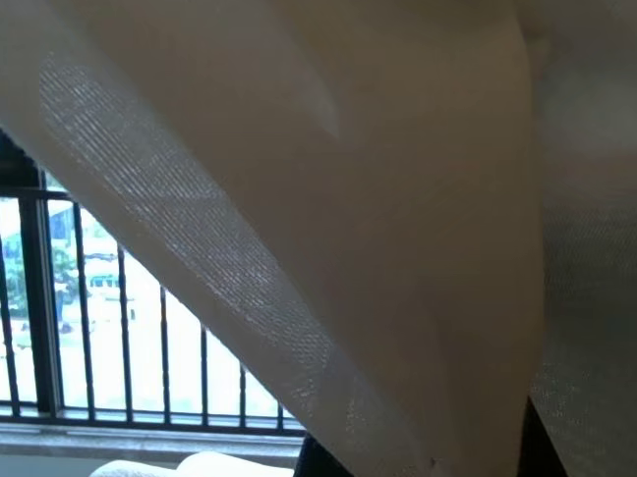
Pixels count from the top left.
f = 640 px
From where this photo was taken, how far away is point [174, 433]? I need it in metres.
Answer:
2.062 m.
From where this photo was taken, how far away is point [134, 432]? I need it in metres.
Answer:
2.092 m.
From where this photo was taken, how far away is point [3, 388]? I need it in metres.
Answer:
2.130 m.
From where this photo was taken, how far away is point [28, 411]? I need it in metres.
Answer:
2.133 m.
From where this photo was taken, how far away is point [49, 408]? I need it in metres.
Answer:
2.124 m.
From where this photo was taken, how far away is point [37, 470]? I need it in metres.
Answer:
2.054 m.
